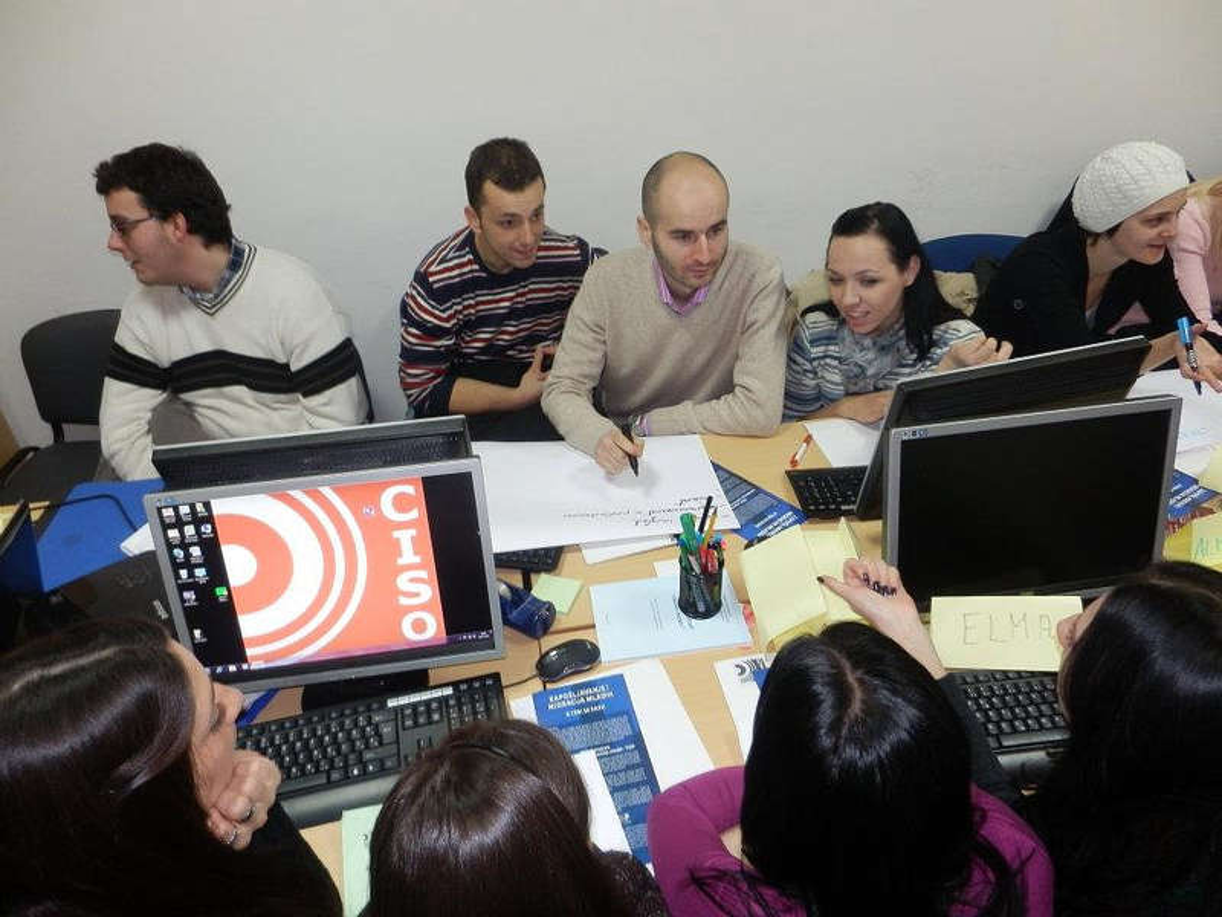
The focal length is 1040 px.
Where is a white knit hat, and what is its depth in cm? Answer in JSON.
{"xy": [1126, 182], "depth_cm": 205.8}
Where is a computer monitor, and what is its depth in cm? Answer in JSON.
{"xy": [332, 575], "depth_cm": 126.4}
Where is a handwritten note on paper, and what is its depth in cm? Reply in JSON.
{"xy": [596, 497], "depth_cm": 170.2}
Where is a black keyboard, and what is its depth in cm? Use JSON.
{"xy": [364, 743], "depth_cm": 127.0}
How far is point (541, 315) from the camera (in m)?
2.302
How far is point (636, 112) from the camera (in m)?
2.493
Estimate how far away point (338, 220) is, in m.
2.559
